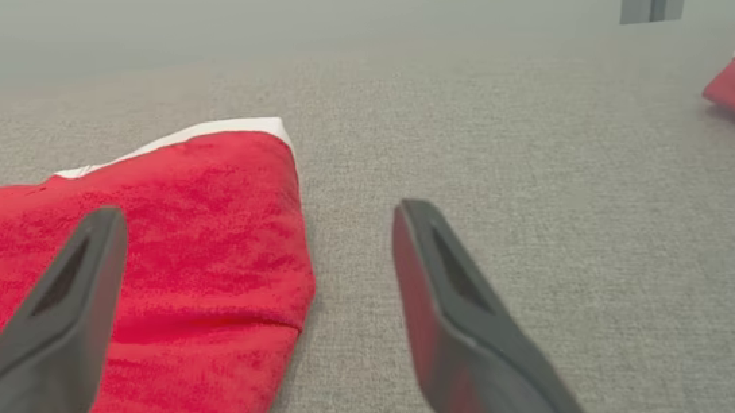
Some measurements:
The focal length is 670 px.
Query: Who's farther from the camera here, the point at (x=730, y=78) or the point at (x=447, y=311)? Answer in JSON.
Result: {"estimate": "point at (x=730, y=78)"}
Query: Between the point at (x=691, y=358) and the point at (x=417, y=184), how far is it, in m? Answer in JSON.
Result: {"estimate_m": 0.143}
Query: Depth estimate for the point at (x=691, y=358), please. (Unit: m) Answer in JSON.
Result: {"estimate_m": 0.241}
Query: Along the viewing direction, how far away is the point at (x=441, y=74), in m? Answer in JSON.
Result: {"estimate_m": 0.453}
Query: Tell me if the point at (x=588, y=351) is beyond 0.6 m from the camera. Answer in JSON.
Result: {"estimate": false}
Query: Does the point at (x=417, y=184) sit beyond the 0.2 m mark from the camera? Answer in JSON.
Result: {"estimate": true}
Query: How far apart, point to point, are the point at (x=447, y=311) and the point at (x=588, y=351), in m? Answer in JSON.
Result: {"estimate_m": 0.169}
